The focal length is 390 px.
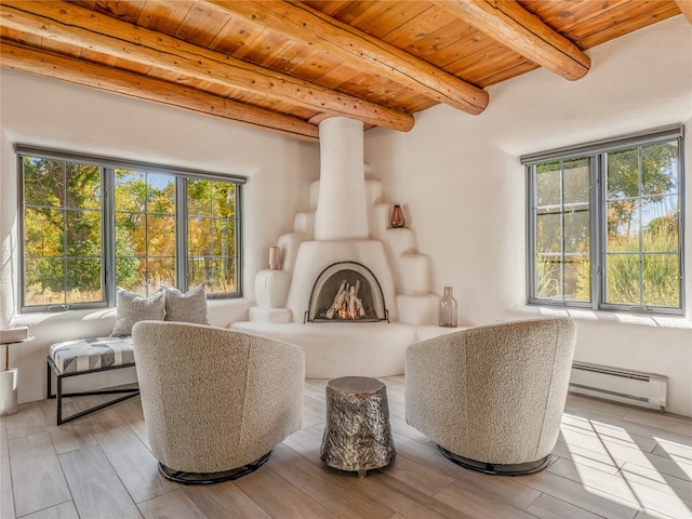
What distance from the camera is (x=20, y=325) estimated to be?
3145 millimetres

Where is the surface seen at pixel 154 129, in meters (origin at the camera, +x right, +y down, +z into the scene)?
(-1.89, -1.29, 3.88)

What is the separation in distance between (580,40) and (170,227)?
406 cm

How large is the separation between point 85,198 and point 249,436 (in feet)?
9.49

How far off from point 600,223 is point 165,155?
161 inches

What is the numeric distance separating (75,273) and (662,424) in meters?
4.77

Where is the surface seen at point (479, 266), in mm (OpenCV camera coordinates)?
(1351, 71, 3975)

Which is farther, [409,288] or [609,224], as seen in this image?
[409,288]

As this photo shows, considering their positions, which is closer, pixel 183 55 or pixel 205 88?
pixel 183 55

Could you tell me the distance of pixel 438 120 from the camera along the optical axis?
429 centimetres

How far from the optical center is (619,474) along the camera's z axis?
205cm

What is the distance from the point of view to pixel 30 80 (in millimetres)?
3232

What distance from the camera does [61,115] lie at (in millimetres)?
3369

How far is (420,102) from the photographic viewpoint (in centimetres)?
420

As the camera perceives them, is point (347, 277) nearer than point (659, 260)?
No

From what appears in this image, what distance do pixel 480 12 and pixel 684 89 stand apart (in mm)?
1645

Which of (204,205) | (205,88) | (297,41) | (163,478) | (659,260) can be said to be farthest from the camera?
(204,205)

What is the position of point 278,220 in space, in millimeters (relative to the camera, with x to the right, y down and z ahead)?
(-830, -485, 4824)

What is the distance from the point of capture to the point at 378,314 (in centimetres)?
421

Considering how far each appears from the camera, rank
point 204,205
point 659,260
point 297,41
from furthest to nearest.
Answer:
1. point 204,205
2. point 659,260
3. point 297,41

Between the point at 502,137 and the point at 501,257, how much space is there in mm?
1147

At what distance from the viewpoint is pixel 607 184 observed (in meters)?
3.35

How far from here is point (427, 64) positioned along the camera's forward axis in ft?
10.7
